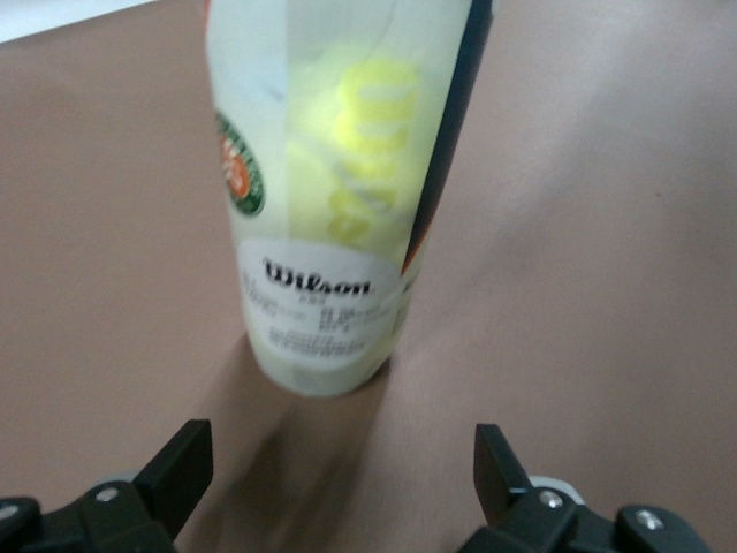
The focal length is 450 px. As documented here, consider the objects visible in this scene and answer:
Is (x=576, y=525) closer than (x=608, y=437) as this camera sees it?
Yes

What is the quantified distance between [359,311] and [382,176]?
5.6cm

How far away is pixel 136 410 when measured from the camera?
192 millimetres

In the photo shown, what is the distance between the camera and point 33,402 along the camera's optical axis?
0.190 meters

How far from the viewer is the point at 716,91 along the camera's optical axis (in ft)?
1.608

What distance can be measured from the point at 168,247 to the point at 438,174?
0.608 feet

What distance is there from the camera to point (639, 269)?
28.4 cm

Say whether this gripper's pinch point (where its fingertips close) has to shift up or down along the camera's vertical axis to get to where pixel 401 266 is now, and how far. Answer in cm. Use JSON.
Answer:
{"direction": "up", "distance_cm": 6.7}

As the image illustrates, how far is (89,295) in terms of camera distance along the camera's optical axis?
0.752 ft

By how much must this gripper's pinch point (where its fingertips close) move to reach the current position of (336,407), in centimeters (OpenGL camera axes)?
(-0.6, 0.5, -3.8)

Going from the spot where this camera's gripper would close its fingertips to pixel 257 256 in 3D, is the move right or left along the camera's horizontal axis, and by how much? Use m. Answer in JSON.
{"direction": "left", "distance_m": 0.027}

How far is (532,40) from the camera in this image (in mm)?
539

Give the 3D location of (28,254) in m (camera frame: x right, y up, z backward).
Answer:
(-0.189, 0.015, -0.243)

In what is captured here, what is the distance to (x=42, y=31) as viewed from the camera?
1.399 feet

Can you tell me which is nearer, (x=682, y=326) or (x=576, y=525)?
(x=576, y=525)

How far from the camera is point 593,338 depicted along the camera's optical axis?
0.243 meters

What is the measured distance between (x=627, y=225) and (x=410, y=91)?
0.889 ft

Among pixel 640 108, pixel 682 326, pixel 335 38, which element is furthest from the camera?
pixel 640 108

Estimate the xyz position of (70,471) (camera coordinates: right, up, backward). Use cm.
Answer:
(-11.8, -7.4, -17.3)

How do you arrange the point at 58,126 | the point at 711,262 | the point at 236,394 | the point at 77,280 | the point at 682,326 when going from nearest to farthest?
the point at 236,394 < the point at 77,280 < the point at 682,326 < the point at 711,262 < the point at 58,126

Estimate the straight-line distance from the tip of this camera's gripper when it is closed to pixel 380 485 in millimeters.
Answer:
30

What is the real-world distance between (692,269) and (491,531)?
0.923 ft

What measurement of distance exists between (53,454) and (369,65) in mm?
189

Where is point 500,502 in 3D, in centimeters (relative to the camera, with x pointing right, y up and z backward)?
(3.5, -6.0, -12.1)

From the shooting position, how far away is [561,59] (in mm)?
509

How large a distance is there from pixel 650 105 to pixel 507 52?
162 mm

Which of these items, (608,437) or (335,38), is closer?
(335,38)
